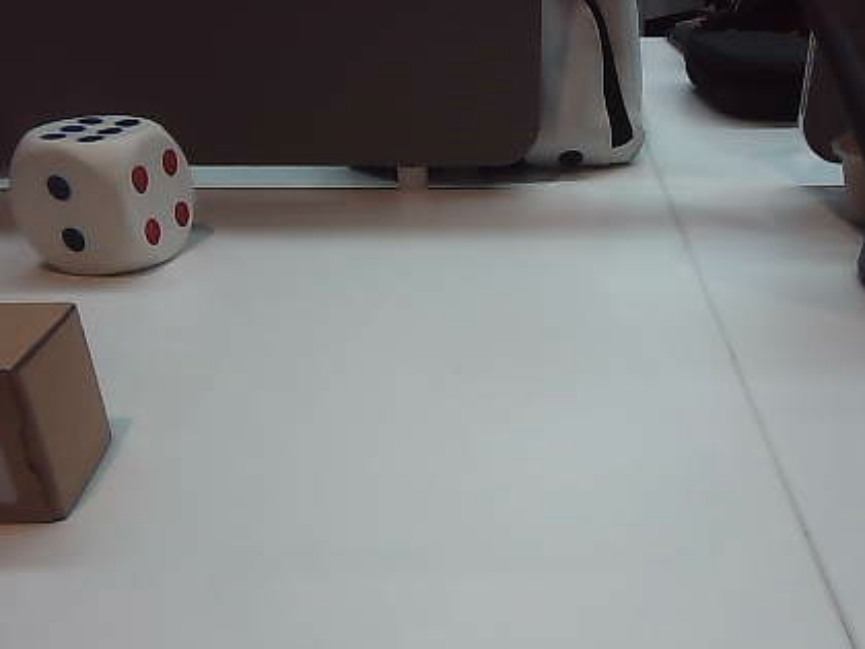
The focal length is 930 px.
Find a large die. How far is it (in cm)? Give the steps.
Pixel: (101, 182)
Edges: (101, 116), (101, 272)
Apparent size = 272 - 116 = 156 px
Real size ≈ 10.0 cm
Depth = focal length * real size / apparent size = 930 * 10.0 / 156 = 59.6 cm
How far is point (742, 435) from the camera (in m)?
0.425
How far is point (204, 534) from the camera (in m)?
0.365
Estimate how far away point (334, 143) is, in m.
0.720
